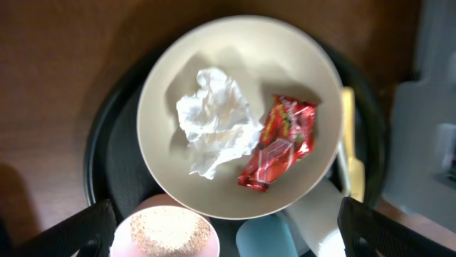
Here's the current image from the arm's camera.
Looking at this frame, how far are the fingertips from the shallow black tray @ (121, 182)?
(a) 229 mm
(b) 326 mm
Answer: (a) 229 mm
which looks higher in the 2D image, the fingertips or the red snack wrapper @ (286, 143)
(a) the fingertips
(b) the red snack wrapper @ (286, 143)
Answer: (b) the red snack wrapper @ (286, 143)
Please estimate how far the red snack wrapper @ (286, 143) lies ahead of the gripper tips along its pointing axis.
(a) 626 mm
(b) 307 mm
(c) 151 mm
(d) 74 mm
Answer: (c) 151 mm
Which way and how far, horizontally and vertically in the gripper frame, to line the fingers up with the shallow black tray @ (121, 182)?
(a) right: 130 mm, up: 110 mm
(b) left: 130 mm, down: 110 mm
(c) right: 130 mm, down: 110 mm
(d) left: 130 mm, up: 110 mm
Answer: (b) left: 130 mm, down: 110 mm
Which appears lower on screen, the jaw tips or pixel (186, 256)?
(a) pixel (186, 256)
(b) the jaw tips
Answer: (a) pixel (186, 256)
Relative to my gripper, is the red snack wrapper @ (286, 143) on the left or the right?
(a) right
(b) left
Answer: (a) right
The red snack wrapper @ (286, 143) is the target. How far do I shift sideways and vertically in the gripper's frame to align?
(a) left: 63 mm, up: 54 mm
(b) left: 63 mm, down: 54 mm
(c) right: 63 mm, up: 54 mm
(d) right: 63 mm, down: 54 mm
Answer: (d) right: 63 mm, down: 54 mm
